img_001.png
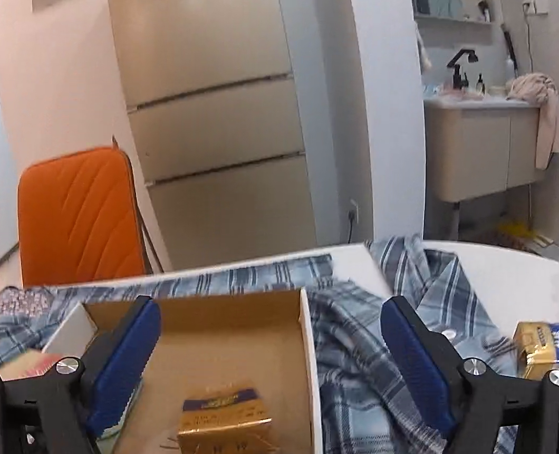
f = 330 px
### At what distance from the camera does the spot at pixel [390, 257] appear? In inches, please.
14 inches

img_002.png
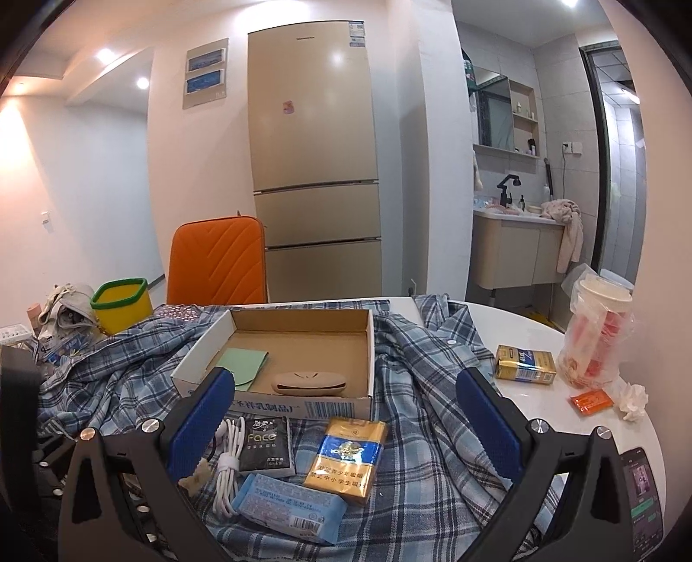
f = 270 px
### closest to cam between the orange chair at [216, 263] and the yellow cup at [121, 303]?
the yellow cup

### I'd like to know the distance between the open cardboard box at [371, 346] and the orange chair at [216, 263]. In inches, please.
19 inches

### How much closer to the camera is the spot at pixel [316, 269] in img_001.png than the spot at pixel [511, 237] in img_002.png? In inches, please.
32 inches

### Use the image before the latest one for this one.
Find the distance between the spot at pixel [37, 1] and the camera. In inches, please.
38 inches

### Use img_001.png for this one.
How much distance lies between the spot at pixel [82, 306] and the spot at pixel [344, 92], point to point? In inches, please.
47 inches

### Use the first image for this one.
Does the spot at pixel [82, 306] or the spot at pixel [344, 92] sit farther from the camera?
the spot at pixel [344, 92]

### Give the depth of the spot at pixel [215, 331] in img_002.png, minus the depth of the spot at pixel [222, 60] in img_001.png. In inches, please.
-18 inches

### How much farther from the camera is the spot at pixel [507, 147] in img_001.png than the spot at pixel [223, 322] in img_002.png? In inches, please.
30 inches

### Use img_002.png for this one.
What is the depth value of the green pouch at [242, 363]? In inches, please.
13 inches

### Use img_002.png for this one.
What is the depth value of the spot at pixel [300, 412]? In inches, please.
10 inches

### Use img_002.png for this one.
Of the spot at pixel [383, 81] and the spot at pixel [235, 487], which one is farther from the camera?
the spot at pixel [383, 81]

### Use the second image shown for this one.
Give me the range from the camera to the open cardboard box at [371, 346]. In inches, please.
12 inches

